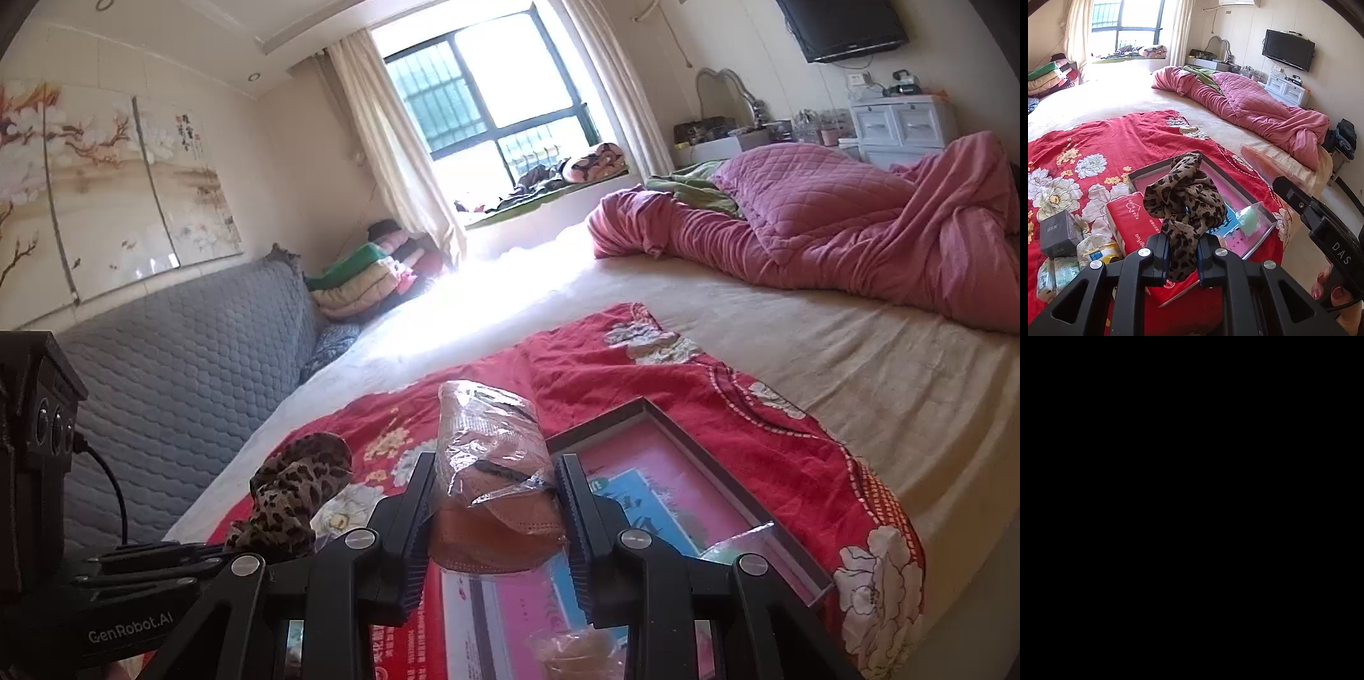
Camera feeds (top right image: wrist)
the red floral blanket at <1056, 155> z distance from camera: 389 millimeters
distance camera to the leopard-print cloth at <1185, 202>: 101 millimeters
the spot at <1120, 145> depth (from camera): 485 millimeters
